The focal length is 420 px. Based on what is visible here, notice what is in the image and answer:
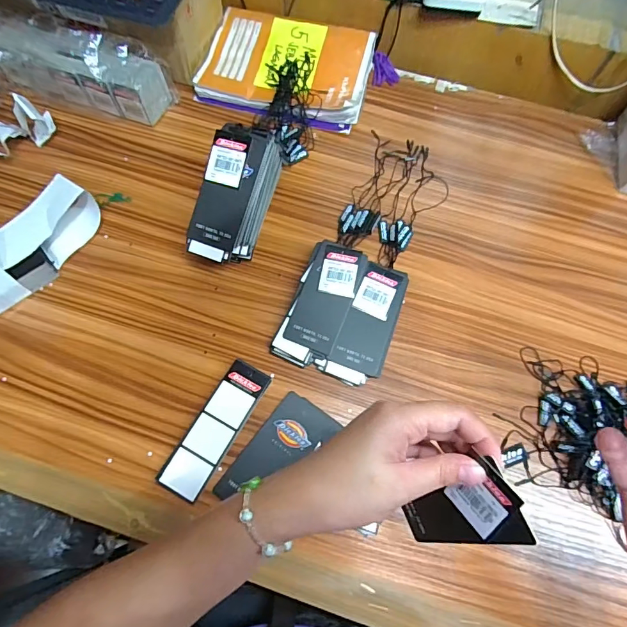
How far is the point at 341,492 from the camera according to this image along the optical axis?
0.235m

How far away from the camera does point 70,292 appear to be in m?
0.431

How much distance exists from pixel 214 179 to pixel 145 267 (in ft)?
0.391

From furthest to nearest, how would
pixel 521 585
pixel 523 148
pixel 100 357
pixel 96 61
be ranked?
pixel 523 148 > pixel 96 61 > pixel 100 357 > pixel 521 585

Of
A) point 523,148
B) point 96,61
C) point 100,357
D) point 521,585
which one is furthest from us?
point 523,148

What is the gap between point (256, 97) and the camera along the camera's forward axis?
52.1 cm

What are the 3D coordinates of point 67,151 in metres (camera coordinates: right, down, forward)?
(-0.290, -0.191, 0.501)

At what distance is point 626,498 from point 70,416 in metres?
0.423

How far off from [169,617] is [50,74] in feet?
1.800

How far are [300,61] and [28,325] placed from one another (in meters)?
0.442

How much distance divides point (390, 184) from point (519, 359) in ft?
0.786

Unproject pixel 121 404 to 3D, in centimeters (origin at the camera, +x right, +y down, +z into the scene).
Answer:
(-17.6, 8.3, 39.2)

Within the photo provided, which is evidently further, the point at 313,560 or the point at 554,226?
the point at 554,226

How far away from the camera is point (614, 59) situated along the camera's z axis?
500mm

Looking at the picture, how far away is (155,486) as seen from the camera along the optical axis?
1.187 feet

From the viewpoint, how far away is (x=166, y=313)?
42.4 centimetres

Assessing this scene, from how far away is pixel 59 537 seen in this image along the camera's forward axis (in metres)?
0.534

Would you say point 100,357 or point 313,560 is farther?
point 100,357

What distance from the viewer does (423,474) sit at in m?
0.240

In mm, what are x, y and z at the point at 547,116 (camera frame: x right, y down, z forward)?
(302, -253, 541)

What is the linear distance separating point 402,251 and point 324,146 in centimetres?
16.7

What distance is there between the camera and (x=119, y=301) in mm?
427

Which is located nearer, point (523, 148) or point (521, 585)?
point (521, 585)
